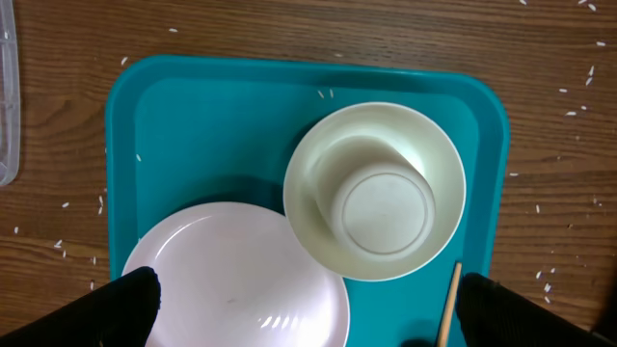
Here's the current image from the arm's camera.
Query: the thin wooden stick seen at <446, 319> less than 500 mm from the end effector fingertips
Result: Yes
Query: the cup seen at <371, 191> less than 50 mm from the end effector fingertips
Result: No
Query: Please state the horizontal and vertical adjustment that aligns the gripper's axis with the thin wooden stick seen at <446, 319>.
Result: 118 mm right, then 156 mm down
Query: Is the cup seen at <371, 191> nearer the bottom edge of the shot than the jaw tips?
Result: No
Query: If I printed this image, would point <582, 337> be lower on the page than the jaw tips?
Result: Yes
